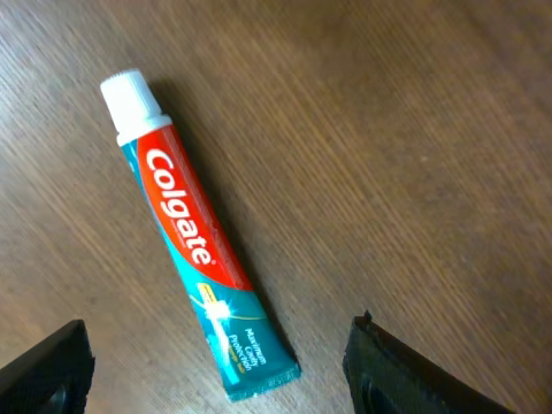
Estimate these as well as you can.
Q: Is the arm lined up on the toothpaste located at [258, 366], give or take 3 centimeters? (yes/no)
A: No.
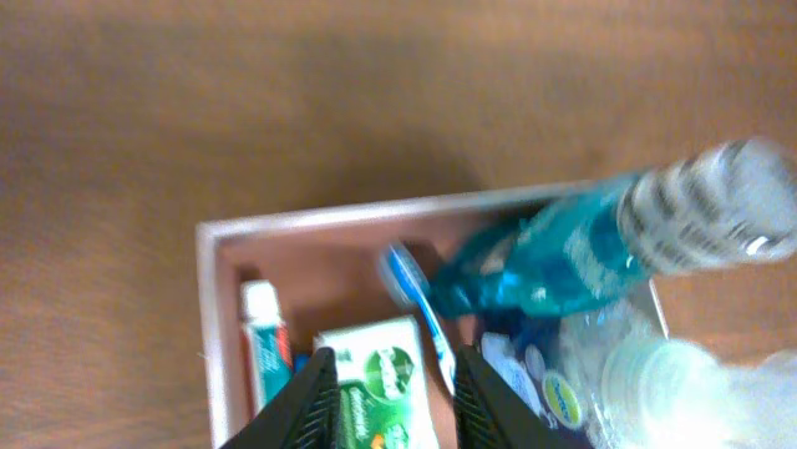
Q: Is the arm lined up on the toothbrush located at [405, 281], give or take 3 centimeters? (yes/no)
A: No.
